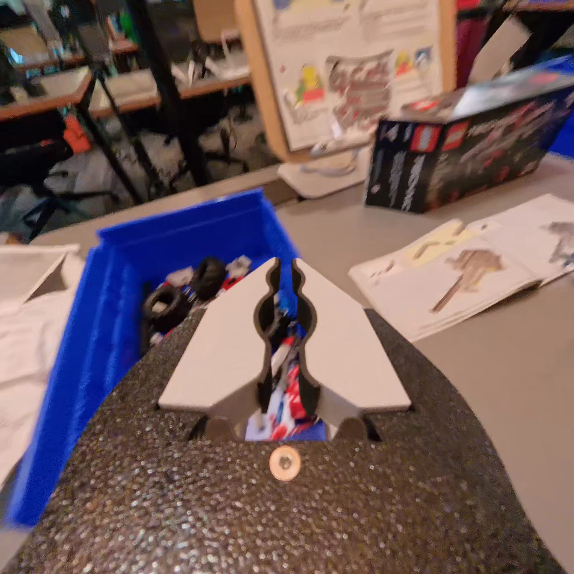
Query: does the camera sit more than 26 cm from pixel 481,105
Result: Yep
Query: Does pixel 91,174 fall at a range of less than 200 cm from the camera?
Result: Nope
Query: What's the range from the camera to pixel 361,177?
Result: About 52.1 cm
Query: Depth comparison between pixel 110,37 and pixel 132,378: which is farther?
Result: Pixel 110,37
Query: Given pixel 332,236 and pixel 129,348, return the one farther from the camera.
Result: Pixel 332,236
Query: Taking depth into account, what's the distance between pixel 332,236 and pixel 91,174?
Result: About 298.7 cm
Query: Between pixel 132,378 and pixel 129,348, how far is it?
Result: About 24.6 cm
Query: Give an estimate of the distance between pixel 110,37 and pixel 481,105.
Result: About 421.4 cm
